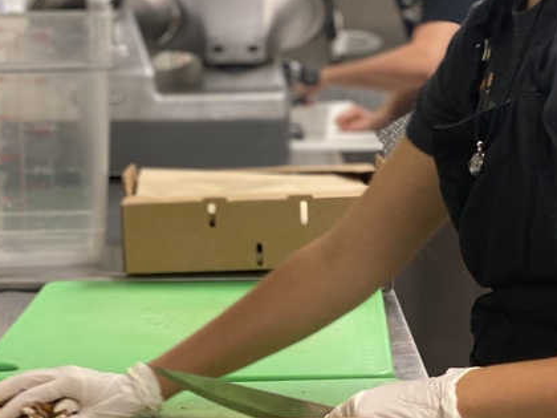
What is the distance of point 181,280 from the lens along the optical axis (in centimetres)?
204

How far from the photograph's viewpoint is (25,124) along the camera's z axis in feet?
7.21

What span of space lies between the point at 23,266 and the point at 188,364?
2.76 ft

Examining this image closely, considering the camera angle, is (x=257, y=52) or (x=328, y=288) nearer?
(x=328, y=288)

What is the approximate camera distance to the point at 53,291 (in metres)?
1.96

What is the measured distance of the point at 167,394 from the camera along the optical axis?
137 centimetres

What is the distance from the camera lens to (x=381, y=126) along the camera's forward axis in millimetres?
3822

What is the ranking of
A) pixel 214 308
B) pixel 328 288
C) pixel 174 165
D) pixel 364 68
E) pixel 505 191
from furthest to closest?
pixel 364 68 → pixel 174 165 → pixel 214 308 → pixel 328 288 → pixel 505 191

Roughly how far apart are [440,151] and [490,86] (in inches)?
3.6

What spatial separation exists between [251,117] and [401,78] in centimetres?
81

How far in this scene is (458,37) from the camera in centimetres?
141

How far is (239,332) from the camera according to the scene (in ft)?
4.73

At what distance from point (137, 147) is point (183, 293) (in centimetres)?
100

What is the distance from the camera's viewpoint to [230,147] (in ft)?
9.58

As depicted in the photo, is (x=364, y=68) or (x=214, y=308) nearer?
(x=214, y=308)

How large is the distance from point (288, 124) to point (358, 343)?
1.36 meters

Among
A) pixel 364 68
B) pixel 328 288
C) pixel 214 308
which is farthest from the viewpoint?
pixel 364 68

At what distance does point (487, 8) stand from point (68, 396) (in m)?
0.66

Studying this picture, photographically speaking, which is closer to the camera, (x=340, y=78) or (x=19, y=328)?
(x=19, y=328)

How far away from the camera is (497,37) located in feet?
4.38

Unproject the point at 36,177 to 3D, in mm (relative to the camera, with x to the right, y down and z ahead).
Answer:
(-461, -61, 2224)

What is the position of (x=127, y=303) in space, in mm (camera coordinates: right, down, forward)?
(-246, 154, 1909)

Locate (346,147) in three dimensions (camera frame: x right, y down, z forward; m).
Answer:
(0.20, -0.18, 3.47)
